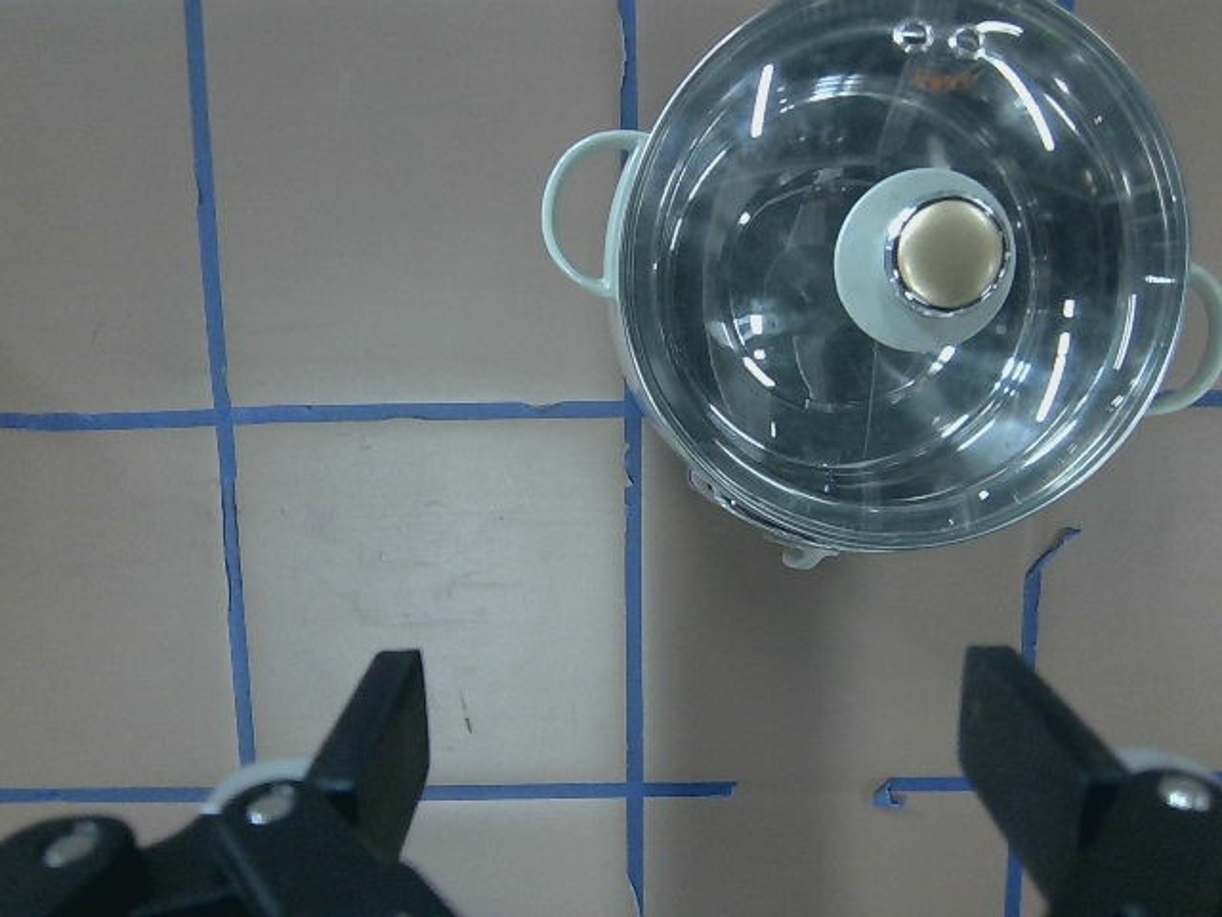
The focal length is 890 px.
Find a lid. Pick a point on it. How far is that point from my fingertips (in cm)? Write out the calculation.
Where the fingertips would meet: at (690, 672), depth ≈ 15.9 cm
Lid: at (905, 247), depth ≈ 31.6 cm
Forward = object depth - fingertip depth = 31.6 - 15.9 = 15.7 cm
Right of the fingertips ≈ 8.7 cm
Down from the fingertips ≈ -11.2 cm
Distance = sqrt(forward^2 + right^2 + down^2) = sqrt(15.7^2 + 8.7^2 + (-11.2)^2) = 21.2 cm
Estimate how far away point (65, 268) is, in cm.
50.8
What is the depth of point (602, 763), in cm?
55.0
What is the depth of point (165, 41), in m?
0.491
